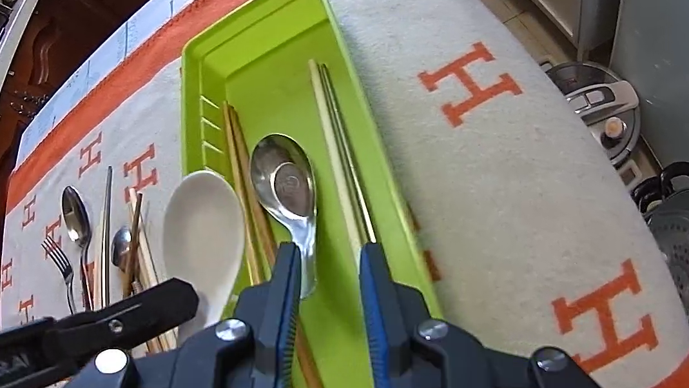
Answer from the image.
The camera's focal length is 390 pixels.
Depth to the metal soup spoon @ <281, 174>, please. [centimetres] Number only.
22.9

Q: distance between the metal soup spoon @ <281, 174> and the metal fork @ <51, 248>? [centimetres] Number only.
32.9

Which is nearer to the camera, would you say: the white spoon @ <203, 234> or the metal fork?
white spoon

